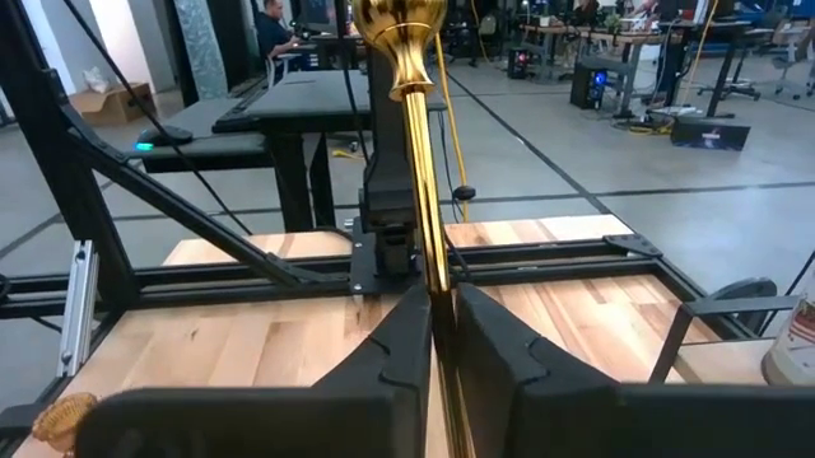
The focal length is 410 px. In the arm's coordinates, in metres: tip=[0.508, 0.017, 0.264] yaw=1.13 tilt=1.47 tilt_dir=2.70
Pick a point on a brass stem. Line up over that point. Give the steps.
Brass stem: at (414, 103)
Going straight down, the gripper lands at: (444, 301)
Error right in the picture ≈ -0.007 m
Error up in the picture ≈ 0.022 m
Picture right, in the arm's axes = (cos(yaw), sin(yaw)) = (cos(1.13), sin(1.13)) = (0.427, 0.904)
Picture up, in the arm's axes = (-sin(yaw), cos(yaw)) = (-0.904, 0.427)
Move = error right × picture right + error up × picture up = -0.007 × (0.427, 0.904) + 0.022 × (-0.904, 0.427) = (-0.023, 0.003) m
New position = tip + move = (0.508, 0.017) + (-0.023, 0.003) = (0.485, 0.020) m
Distance to move = √((-0.023)² + 0.003²) = 0.023 m
Lined up already (within 0.02 m)? 0.023 ≥ 0.02, so no
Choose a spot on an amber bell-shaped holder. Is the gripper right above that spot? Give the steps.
Amber bell-shaped holder: at (397, 24)
Going straight down, the gripper lands at: (444, 301)
Error right in the picture ≈ -0.011 m
Error up in the picture ≈ 0.029 m
Picture right, in the arm's axes = (cos(yaw), sin(yaw)) = (cos(1.13), sin(1.13)) = (0.427, 0.904)
Picture up, in the arm's axes = (-sin(yaw), cos(yaw)) = (-0.904, 0.427)
Move = error right × picture right + error up × picture up = -0.011 × (0.427, 0.904) + 0.029 × (-0.904, 0.427) = (-0.031, 0.002) m
New position = tip + move = (0.508, 0.017) + (-0.031, 0.002) = (0.477, 0.019) m
Distance to move = √((-0.031)² + 0.002²) = 0.031 m
Lined up (within 0.02 m)? 0.031 ≥ 0.02, so no
